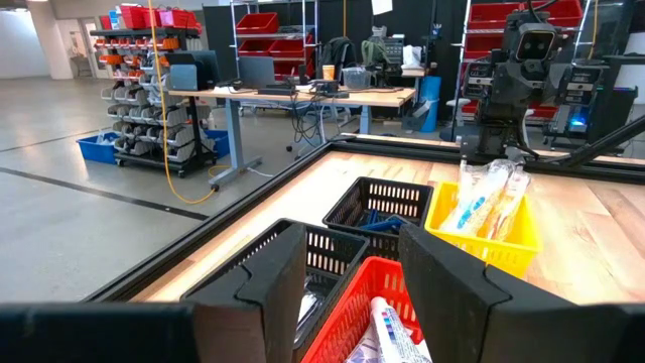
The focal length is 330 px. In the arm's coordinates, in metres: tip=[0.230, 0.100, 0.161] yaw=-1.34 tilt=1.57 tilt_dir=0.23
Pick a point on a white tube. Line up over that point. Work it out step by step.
White tube: pixel (390, 334)
Where the gripper would land: below the image
Error right in the image ≈ 0.040 m
Error up in the image ≈ 0.101 m
Image right, in the arm's axes = (cos(yaw), sin(yaw)) = (cos(-1.34), sin(-1.34)) = (0.229, -0.973)
Image up, in the arm's axes = (-sin(yaw), cos(yaw)) = (0.973, 0.229)
Move = error right × image right + error up × image up = 0.040 × (0.229, -0.973) + 0.101 × (0.973, 0.229) = (0.107, -0.016) m
Target = tip + move = (0.230, 0.100) + (0.107, -0.016) = (0.337, 0.084) m
Length of the move = √(0.107² + (-0.016)²) = 0.108 m
Lined up to begin with (within 0.02 m)? 0.108 ≥ 0.02, so no
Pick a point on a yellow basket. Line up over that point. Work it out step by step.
Yellow basket: pixel (509, 255)
Where the gripper would land: below the image
Error right in the image ≈ 0.174 m
Error up in the image ≈ 0.184 m
Image right, in the arm's axes = (cos(yaw), sin(yaw)) = (cos(-1.34), sin(-1.34)) = (0.229, -0.973)
Image up, in the arm's axes = (-sin(yaw), cos(yaw)) = (0.973, 0.229)
Move = error right × image right + error up × image up = 0.174 × (0.229, -0.973) + 0.184 × (0.973, 0.229) = (0.219, -0.127) m
Target = tip + move = (0.230, 0.100) + (0.219, -0.127) = (0.449, -0.027) m
Length of the move = √(0.219² + (-0.127)²) = 0.253 m
Lined up to begin with (within 0.02 m)? 0.253 ≥ 0.02, so no
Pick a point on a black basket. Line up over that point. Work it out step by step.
Black basket: pixel (390, 197)
Where the gripper would land: below the image
Error right in the image ≈ 0.088 m
Error up in the image ≈ 0.362 m
Image right, in the arm's axes = (cos(yaw), sin(yaw)) = (cos(-1.34), sin(-1.34)) = (0.229, -0.973)
Image up, in the arm's axes = (-sin(yaw), cos(yaw)) = (0.973, 0.229)
Move = error right × image right + error up × image up = 0.088 × (0.229, -0.973) + 0.362 × (0.973, 0.229) = (0.372, -0.003) m
Target = tip + move = (0.230, 0.100) + (0.372, -0.003) = (0.602, 0.097) m
Length of the move = √(0.372² + (-0.003)²) = 0.372 m
Lined up to begin with (within 0.02 m)? 0.372 ≥ 0.02, so no
